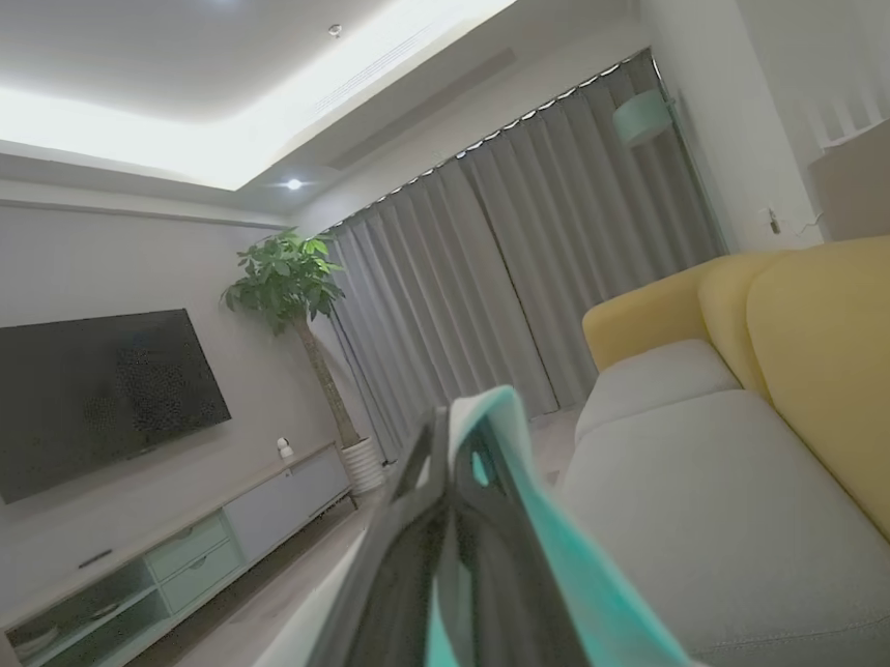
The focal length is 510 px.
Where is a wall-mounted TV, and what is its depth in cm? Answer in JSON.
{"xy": [84, 395], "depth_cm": 241.7}
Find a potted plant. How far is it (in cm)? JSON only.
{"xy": [282, 277], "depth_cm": 356.4}
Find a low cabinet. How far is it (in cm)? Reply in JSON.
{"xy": [199, 570], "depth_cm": 232.5}
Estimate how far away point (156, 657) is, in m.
2.268
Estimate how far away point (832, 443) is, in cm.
89.7
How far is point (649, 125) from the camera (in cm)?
294.9
